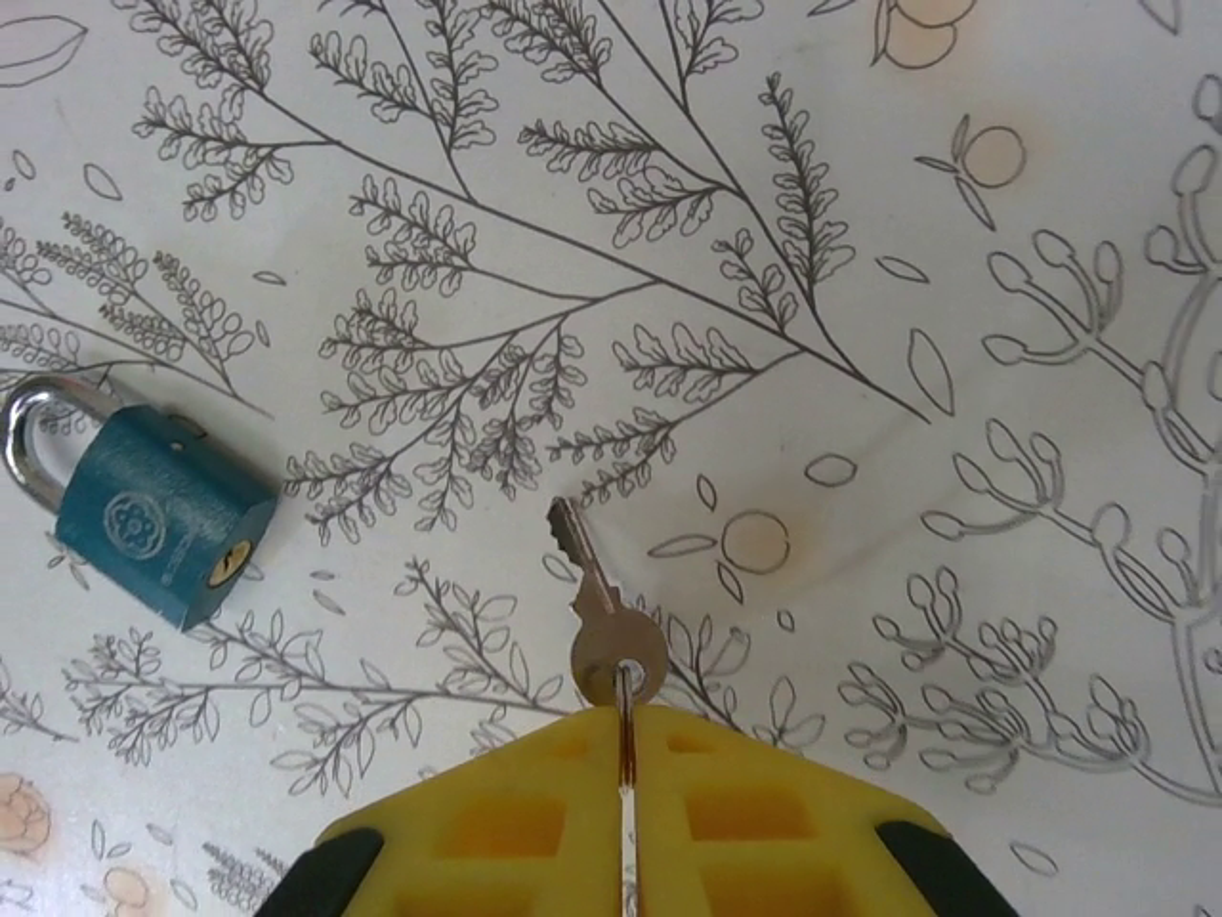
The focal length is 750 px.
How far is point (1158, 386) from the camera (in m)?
0.088
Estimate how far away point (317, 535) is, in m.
0.112
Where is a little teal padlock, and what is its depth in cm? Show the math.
Position in the image: (155, 507)
Edge pixels: (77, 550), (172, 419)
Size in the image = √((172 − 77)² + (550 − 419)²) = 162 px
Real size ≈ 2.4 cm
Distance = focal length × real size / size in the image = 750 × 2.4 / 162 = 11.1 cm
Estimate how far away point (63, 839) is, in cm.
13.4
